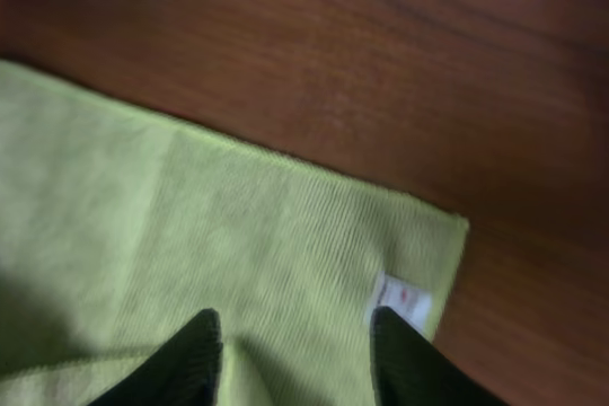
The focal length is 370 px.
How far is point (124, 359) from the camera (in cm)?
18.0
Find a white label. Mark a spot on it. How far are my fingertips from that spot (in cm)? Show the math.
Where the fingertips would meet: at (290, 335), depth: about 9.5 cm
White label: at (396, 294), depth: about 16.0 cm
Forward = object depth - fingertip depth = 16.0 - 9.5 = 6.5 cm
Right of the fingertips: about 4.6 cm
Down from the fingertips: about 0.6 cm
Distance = sqrt(forward^2 + right^2 + down^2) = sqrt(6.5^2 + 4.6^2 + 0.6^2) = 8.0 cm
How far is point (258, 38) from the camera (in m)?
0.18
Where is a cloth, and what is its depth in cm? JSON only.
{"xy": [122, 220], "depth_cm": 18.7}
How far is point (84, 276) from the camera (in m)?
0.19
